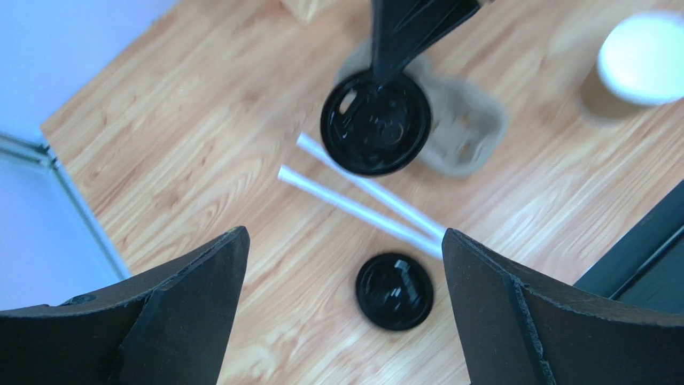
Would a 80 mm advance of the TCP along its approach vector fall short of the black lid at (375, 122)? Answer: yes
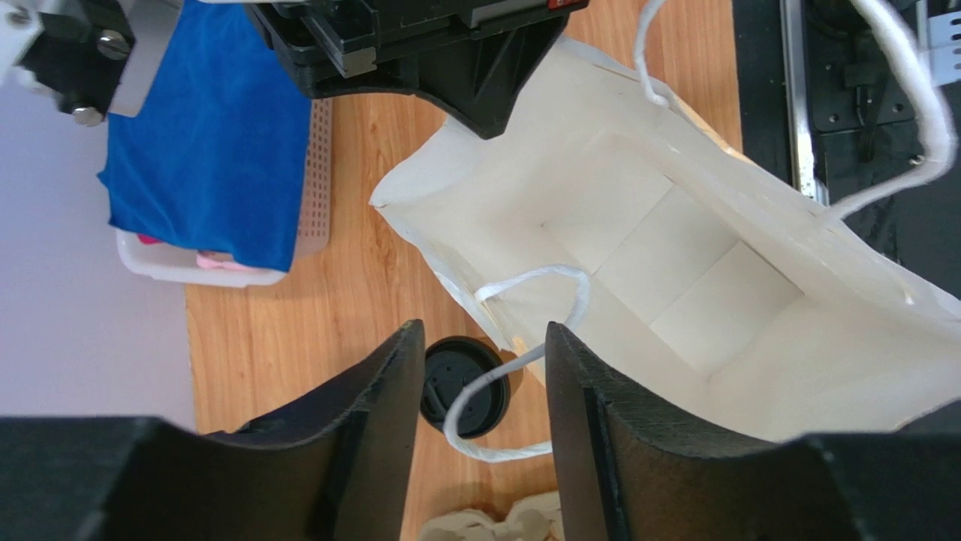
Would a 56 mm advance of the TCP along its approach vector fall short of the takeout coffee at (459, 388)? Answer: yes
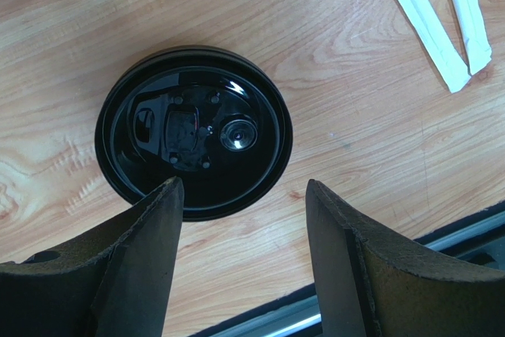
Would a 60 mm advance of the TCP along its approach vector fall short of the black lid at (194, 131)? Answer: no
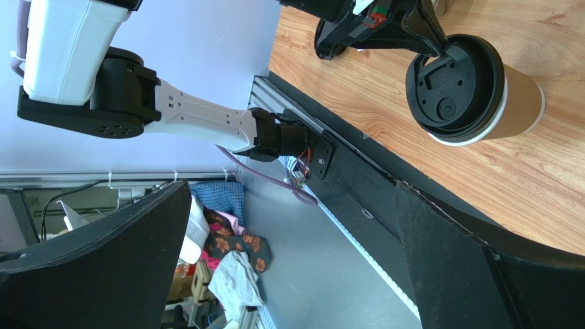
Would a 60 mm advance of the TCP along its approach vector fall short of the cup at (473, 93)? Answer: yes
